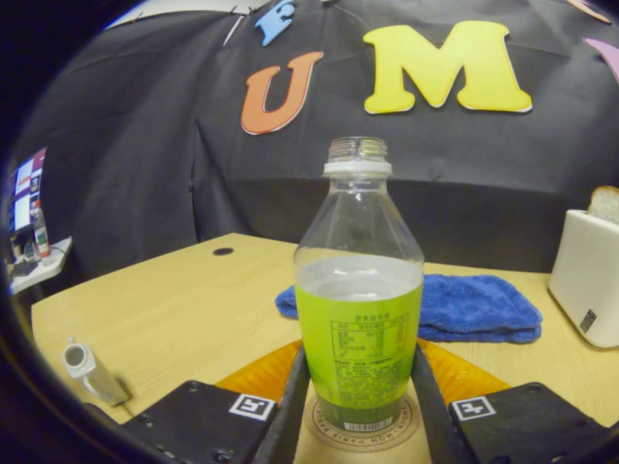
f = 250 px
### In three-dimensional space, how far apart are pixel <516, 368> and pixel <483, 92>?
around 51.7 cm

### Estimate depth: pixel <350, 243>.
around 9.6 cm

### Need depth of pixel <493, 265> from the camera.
around 38.6 cm

